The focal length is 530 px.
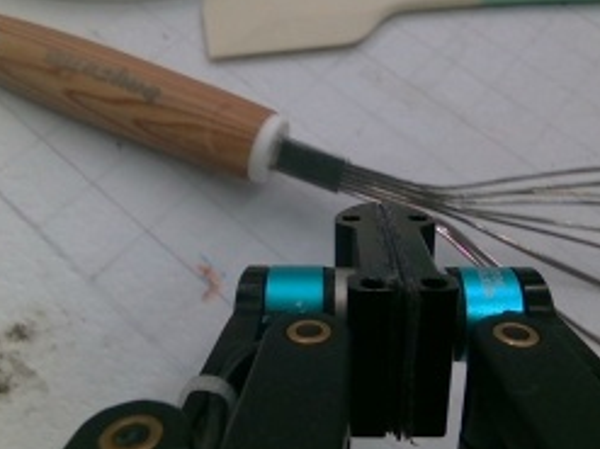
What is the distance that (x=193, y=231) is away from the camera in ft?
0.503

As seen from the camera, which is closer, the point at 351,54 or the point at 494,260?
the point at 494,260

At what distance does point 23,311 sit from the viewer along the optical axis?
14.1cm

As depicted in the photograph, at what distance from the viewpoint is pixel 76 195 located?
15.7 cm

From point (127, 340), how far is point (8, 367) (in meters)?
0.029

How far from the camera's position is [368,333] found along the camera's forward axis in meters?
0.072

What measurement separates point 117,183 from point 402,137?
0.090 meters

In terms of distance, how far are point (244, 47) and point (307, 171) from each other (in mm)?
60

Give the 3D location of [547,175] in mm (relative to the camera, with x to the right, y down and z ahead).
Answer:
(81, -16, 168)

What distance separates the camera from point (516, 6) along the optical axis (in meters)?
0.203

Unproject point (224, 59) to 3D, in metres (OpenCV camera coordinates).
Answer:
(-0.026, -0.057, 0.183)

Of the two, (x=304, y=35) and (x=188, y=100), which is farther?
(x=304, y=35)

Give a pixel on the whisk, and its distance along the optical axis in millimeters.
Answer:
(117, 98), 152 millimeters

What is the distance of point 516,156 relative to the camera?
0.170 metres

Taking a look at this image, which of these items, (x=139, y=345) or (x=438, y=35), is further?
(x=438, y=35)

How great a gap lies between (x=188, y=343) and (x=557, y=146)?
0.439 feet

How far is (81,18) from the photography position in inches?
7.43

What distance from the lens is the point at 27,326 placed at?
139 millimetres
